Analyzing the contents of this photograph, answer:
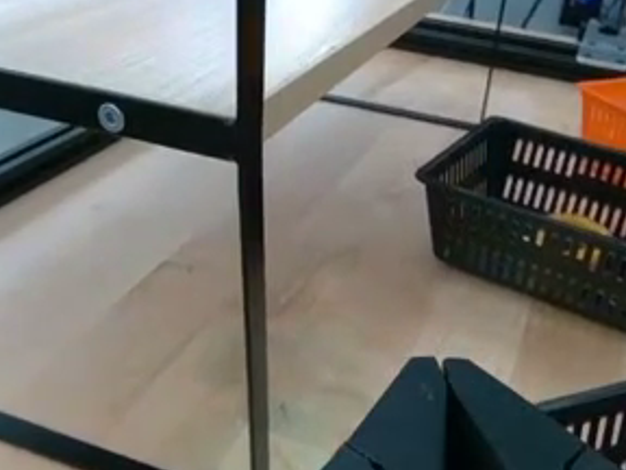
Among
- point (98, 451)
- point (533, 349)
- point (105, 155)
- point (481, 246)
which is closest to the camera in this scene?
point (98, 451)

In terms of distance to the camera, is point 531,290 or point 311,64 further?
point 531,290

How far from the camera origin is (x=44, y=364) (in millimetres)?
318

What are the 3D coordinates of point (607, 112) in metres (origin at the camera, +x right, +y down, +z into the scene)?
(0.206, -0.086, 0.478)

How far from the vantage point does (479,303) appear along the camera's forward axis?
365 mm

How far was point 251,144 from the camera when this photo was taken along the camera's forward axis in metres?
0.174

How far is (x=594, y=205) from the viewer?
1.382 feet

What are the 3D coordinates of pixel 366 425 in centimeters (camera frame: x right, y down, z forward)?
(0.6, 2.2, 8.1)

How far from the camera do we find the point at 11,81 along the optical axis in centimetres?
19.2

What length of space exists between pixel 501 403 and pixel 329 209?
1.183ft

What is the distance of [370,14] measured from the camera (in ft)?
0.874

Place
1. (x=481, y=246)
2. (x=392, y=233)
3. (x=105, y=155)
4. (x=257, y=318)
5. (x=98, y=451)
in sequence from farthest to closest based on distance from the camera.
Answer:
(x=105, y=155) > (x=392, y=233) > (x=481, y=246) > (x=98, y=451) > (x=257, y=318)

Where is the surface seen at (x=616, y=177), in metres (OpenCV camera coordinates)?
(0.182, -0.035, 0.410)

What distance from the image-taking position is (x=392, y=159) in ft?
1.681

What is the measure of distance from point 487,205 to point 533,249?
0.032 metres

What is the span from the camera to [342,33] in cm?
24.3

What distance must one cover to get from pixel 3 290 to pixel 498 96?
17.96 inches

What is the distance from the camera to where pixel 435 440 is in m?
0.076

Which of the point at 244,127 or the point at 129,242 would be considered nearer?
the point at 244,127

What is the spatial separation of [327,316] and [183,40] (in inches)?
6.73

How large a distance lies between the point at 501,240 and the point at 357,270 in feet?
0.261

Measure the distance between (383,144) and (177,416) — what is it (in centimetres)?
30.2

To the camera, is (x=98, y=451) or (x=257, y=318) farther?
(x=98, y=451)
